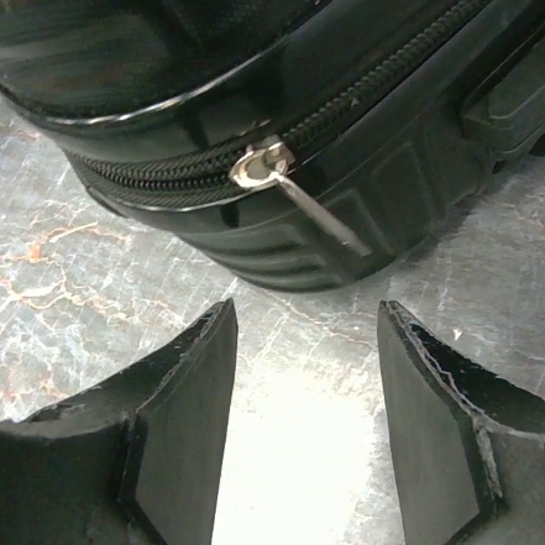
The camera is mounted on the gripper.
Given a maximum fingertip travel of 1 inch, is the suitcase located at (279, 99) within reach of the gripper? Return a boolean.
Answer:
False
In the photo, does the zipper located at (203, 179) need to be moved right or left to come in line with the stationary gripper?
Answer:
right
